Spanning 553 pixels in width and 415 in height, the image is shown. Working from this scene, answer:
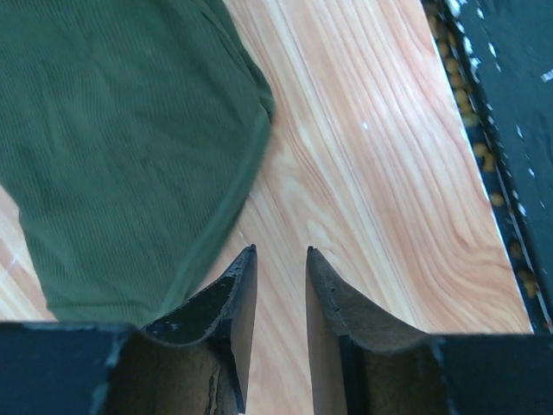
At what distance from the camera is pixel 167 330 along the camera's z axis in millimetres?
70

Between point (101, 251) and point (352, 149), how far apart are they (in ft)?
0.46

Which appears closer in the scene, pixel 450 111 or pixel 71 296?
pixel 450 111

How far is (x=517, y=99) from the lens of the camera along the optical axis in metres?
0.15

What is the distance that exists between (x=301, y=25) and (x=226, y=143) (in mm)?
61

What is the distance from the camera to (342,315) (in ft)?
0.27

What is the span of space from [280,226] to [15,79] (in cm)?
14.5

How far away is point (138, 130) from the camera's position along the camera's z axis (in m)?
0.18

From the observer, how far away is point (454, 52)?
0.15 meters

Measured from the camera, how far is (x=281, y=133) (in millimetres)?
176

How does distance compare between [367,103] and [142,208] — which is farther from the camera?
[142,208]

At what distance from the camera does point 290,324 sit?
215mm

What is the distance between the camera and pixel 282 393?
0.772 feet

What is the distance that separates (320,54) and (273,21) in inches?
0.97

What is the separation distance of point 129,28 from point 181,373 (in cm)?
16.7

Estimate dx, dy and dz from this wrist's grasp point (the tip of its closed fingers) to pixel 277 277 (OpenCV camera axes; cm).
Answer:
(-0.1, 1.9, 5.5)

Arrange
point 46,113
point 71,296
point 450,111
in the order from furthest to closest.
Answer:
point 71,296 > point 46,113 > point 450,111

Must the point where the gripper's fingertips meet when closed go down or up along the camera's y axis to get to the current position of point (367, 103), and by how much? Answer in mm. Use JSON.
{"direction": "up", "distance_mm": 65}

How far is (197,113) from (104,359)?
15.5 centimetres

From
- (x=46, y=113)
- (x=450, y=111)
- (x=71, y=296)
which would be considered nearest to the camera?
(x=450, y=111)

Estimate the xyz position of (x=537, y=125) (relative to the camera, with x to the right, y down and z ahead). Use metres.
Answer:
(0.112, -0.035, 0.156)

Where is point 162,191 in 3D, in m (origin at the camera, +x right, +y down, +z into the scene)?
(-0.056, -0.008, 0.185)

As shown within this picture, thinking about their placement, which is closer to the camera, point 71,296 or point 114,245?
point 114,245

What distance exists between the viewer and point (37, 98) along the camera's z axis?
0.590ft

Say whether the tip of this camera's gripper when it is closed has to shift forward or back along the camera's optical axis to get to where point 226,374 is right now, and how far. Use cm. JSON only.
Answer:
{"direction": "back", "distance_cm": 8.4}

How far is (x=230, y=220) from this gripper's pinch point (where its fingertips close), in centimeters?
5.0

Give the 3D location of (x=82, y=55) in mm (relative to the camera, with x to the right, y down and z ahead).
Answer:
(-90, -70, 174)
